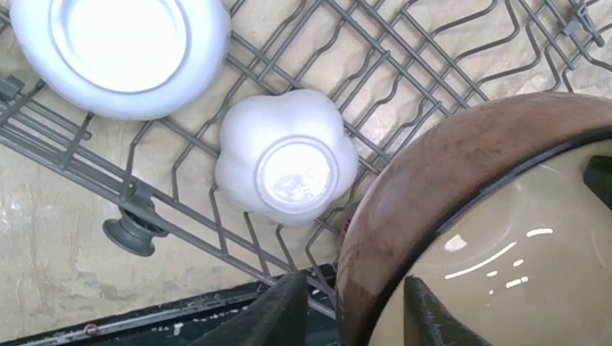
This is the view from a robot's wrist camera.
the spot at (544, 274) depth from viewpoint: 18.8 cm
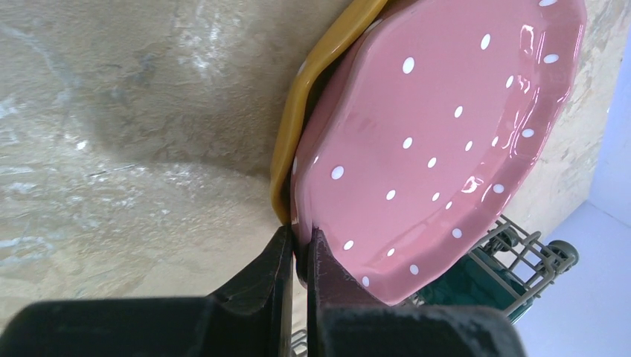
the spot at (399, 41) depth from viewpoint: 13.2 cm
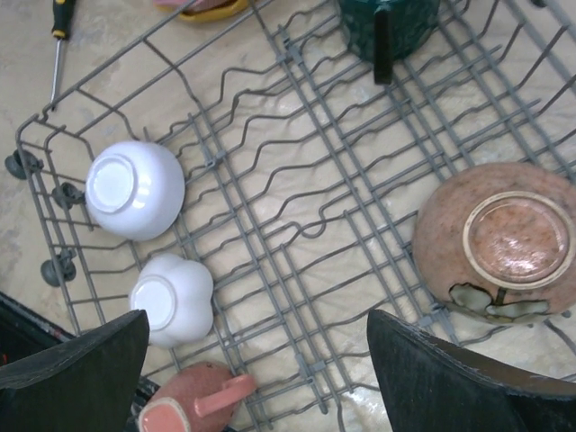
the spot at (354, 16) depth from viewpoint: 32.8 cm
